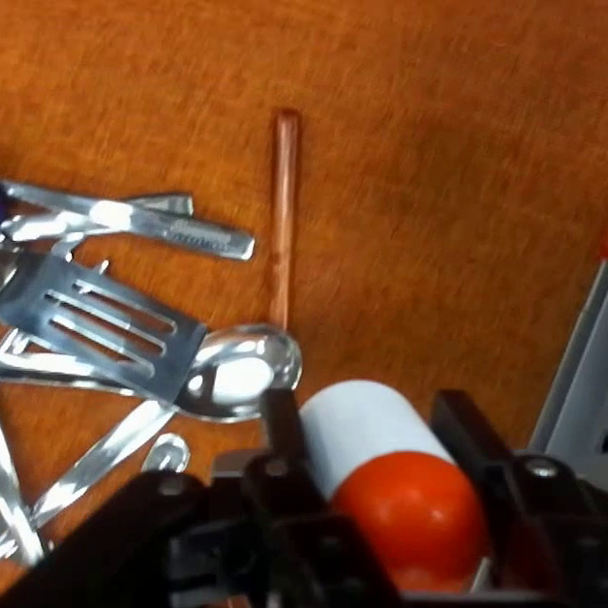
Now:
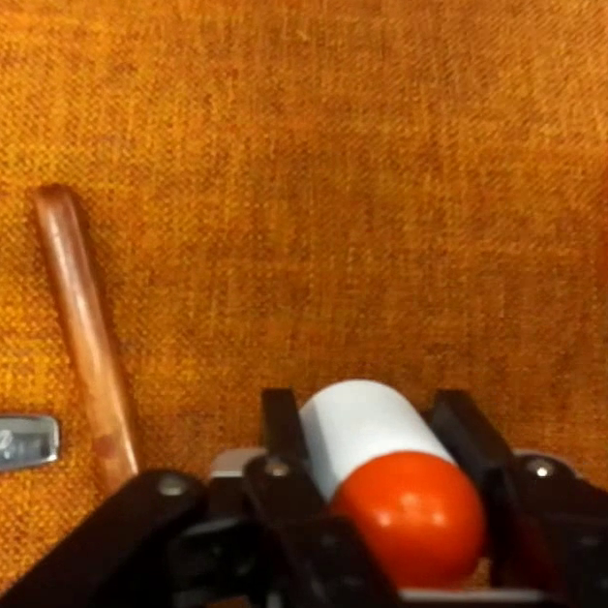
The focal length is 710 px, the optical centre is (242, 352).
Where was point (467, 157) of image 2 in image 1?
[537, 153]
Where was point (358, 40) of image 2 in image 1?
[499, 59]
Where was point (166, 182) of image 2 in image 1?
[351, 122]
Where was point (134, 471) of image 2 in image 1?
[286, 274]
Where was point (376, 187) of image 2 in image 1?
[473, 157]
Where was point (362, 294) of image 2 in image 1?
[442, 218]
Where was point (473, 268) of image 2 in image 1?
[515, 222]
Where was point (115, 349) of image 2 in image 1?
[295, 209]
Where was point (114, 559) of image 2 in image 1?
on the gripper
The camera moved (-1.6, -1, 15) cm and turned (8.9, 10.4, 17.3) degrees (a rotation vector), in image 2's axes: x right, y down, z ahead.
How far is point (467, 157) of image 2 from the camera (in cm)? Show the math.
Same point in image 1: (537, 153)
Lens distortion: small
Without the rotation = (537, 153) rotated by (-8.9, -10.4, -17.3) degrees = (340, 220)
Disparity in x = 340 - 467 = -127 px
Pixels from centre = 340 - 242 = 98 px
Depth = (focal length * move right - pixels from centre * move ahead) / disparity = (710 * (-1.6) - 98 * 15) / (-127) = (-1136 - 1470) / (-127) = -2606 / (-127) = 20.5 cm
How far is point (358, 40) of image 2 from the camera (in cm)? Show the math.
Same point in image 1: (499, 59)
Lens distortion: small
Without the rotation = (499, 59) rotated by (-8.9, -10.4, -17.3) degrees = (280, 150)
Disparity in y = 150 - 40 = 110 px
Pixels from centre = 150 - 352 = -202 px
Depth = (focal length * move down - pixels from centre * move ahead) / disparity = (710 * (-1) - (-202) * 15) / 110 = (-710 - (-3030)) / 110 = 2320 / 110 = 21.1 cm
